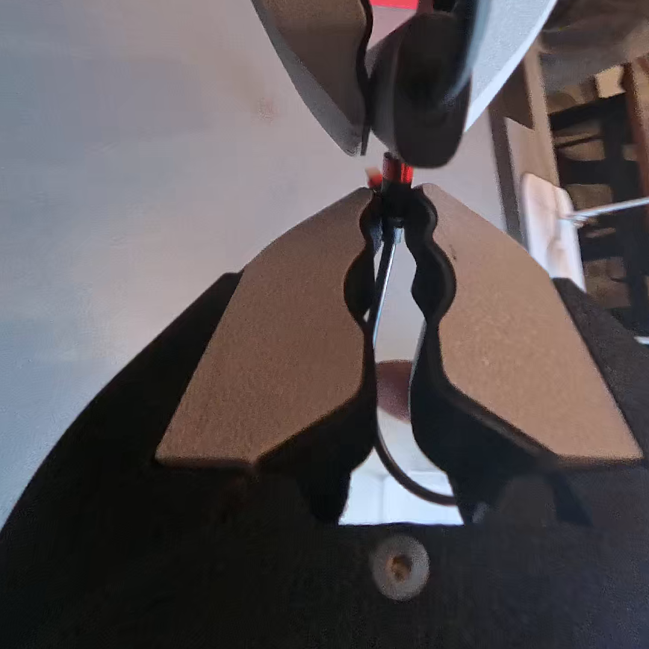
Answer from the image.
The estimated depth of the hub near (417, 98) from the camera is 0.087 m.
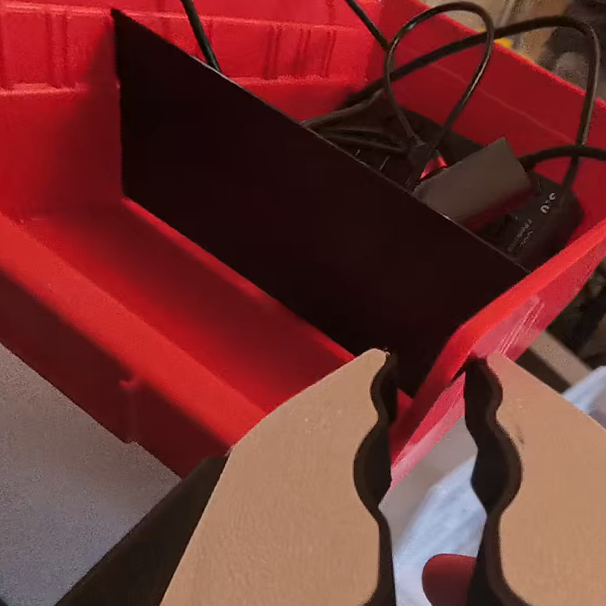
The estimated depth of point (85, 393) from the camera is 0.173 m.
